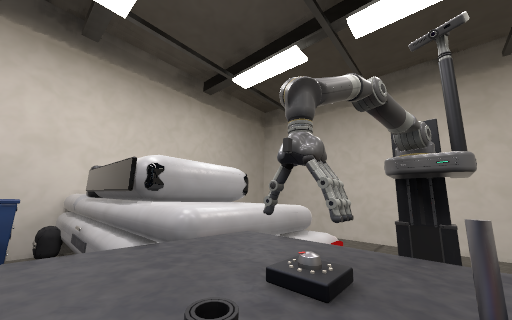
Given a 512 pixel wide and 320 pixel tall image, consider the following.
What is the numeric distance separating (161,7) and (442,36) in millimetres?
4409

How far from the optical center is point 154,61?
16.823 feet

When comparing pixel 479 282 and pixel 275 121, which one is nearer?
pixel 479 282

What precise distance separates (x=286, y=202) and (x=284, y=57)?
4.577 metres

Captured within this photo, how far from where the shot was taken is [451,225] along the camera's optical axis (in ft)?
2.984

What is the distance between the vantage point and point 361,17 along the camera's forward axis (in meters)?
3.114

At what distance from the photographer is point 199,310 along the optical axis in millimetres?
231

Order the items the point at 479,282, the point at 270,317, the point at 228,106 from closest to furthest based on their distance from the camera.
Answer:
1. the point at 479,282
2. the point at 270,317
3. the point at 228,106

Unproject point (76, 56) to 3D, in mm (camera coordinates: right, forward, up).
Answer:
(-3433, 3983, 1979)

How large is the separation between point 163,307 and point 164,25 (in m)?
5.164

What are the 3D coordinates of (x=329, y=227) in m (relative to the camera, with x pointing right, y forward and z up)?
(2.106, 5.968, -1.934)

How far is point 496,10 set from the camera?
12.081ft

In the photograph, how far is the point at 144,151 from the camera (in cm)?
473.8

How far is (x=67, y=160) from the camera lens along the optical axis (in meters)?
3.735

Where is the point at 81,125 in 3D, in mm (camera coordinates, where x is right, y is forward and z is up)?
(-3296, 3934, 652)

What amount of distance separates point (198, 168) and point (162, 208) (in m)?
0.847

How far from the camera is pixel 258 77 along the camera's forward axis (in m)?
4.724

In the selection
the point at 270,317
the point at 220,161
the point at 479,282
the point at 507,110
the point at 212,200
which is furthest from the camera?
the point at 220,161

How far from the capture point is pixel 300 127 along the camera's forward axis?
478 millimetres

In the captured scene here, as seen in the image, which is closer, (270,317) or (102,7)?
(270,317)

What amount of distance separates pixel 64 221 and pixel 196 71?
14.474 ft

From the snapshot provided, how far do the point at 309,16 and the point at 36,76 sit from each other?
4920 millimetres

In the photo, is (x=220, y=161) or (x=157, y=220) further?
(x=220, y=161)
